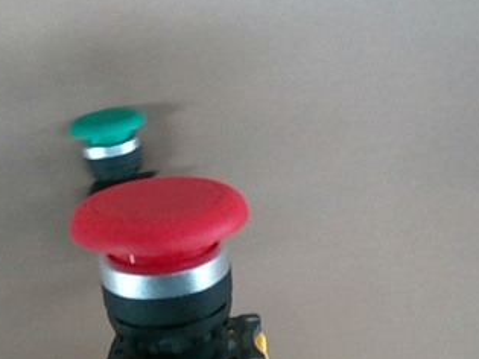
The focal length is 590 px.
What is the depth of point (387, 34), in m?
0.311
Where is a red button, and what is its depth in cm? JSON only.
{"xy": [157, 225], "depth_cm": 12.6}
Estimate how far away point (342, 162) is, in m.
0.333
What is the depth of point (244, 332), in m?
0.151
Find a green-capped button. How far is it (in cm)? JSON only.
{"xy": [110, 127], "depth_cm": 30.0}
